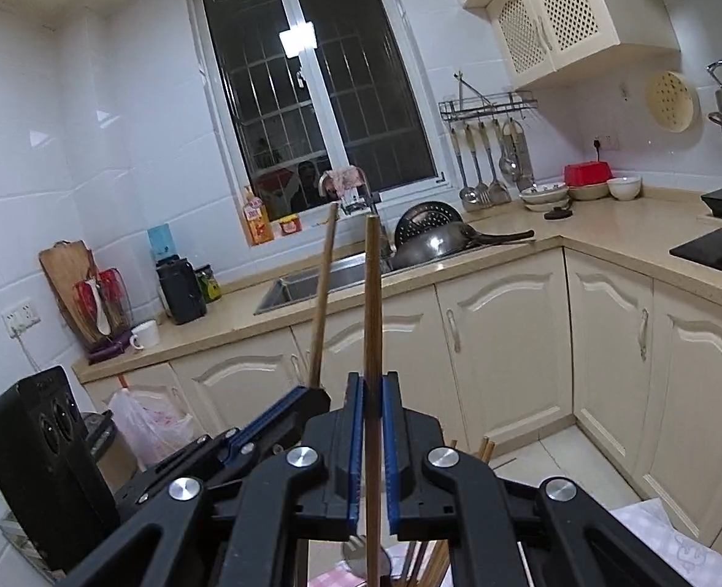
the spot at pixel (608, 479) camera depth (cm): 95.2
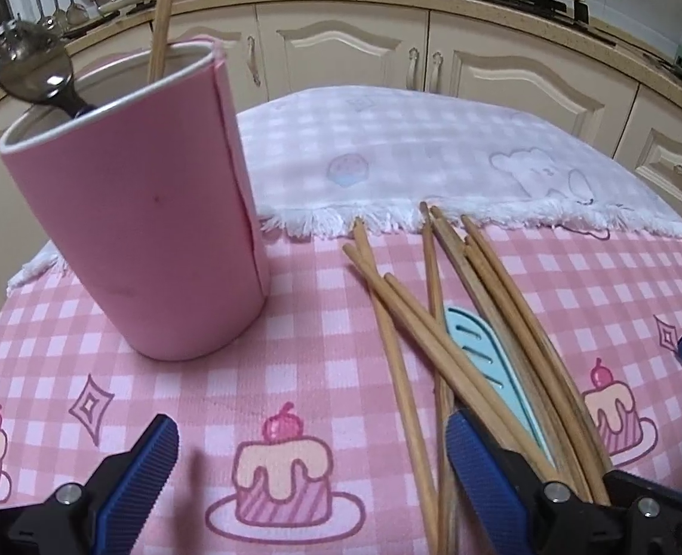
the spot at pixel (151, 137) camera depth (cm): 7.9
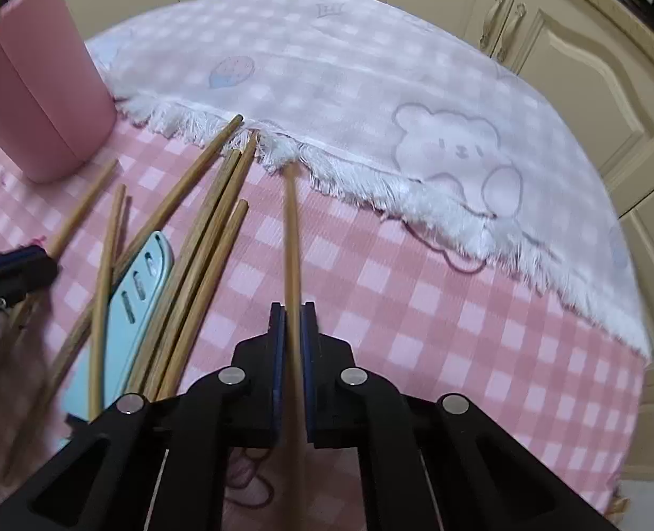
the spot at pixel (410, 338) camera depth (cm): 12.9
